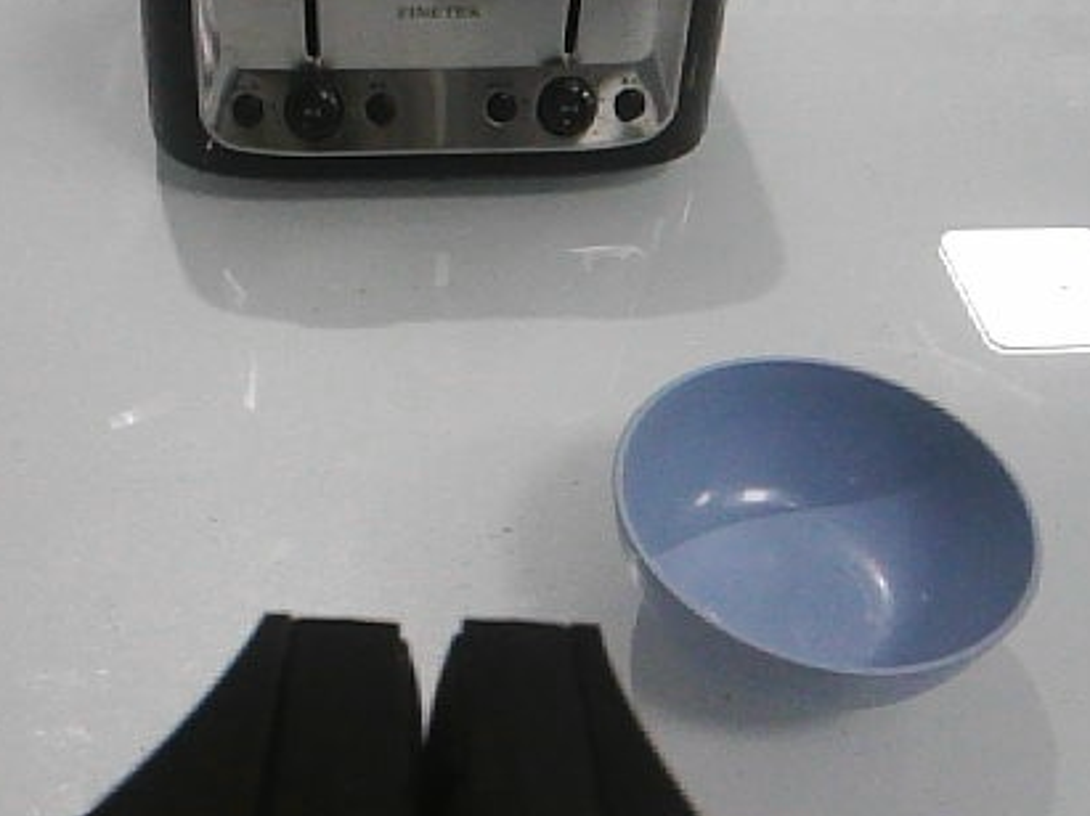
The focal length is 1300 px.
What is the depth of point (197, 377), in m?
0.535
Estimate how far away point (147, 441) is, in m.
0.510
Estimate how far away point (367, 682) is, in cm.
10.4
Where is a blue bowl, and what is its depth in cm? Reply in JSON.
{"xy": [820, 515], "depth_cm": 47.9}
